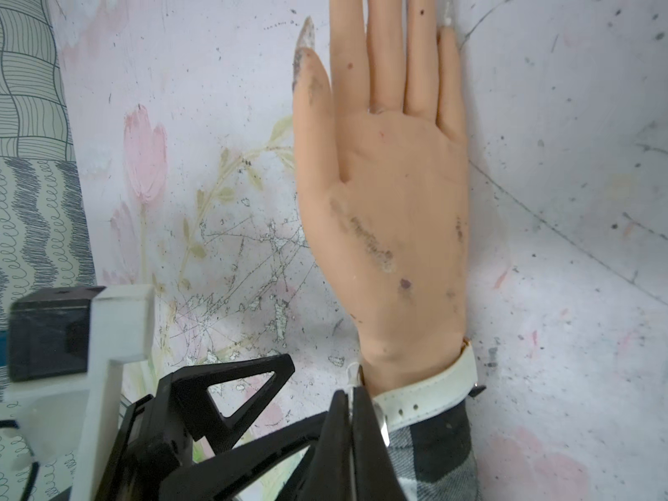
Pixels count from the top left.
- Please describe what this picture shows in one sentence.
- The picture shows a mannequin-like hand with a white strap around its wrist, lying on a worn, floral-patterned surface beside parts of a black and white gripper.
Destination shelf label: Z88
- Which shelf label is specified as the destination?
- Shelf label Z88
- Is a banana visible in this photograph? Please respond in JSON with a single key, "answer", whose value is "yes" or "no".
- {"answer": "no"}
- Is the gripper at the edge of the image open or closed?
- The gripper appears to be open.
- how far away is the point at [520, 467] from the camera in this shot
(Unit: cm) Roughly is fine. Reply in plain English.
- Seen from the camera, the point at [520, 467] lies at a depth of 15 centimetres.
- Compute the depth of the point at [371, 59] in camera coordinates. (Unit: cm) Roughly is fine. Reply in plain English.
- Measured from the camera, the point at [371, 59] is 13 centimetres away.
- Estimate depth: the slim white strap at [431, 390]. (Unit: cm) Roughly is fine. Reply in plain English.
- The slim white strap at [431, 390] lies at roughly 12 centimetres from the camera.
